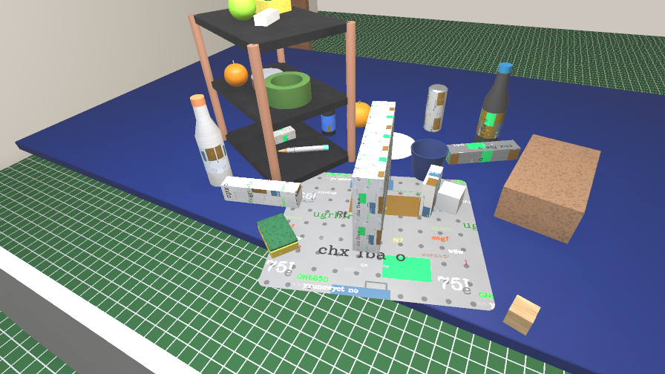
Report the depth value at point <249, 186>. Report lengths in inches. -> about 31.8 inches
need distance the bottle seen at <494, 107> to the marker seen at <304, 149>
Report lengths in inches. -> about 20.0 inches
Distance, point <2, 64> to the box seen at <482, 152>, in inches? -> about 107.0 inches
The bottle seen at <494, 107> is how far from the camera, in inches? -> about 35.1 inches
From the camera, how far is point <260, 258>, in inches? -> about 60.9 inches
